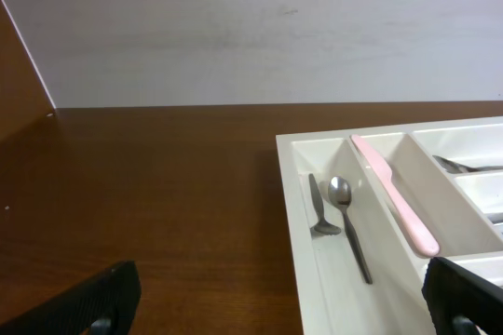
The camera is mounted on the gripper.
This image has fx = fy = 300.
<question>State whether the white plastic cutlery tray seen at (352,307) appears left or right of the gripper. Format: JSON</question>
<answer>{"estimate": "right"}</answer>
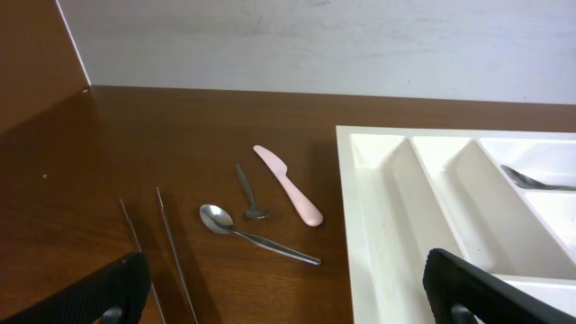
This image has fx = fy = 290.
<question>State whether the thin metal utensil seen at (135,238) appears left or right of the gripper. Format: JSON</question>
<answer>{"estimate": "left"}</answer>
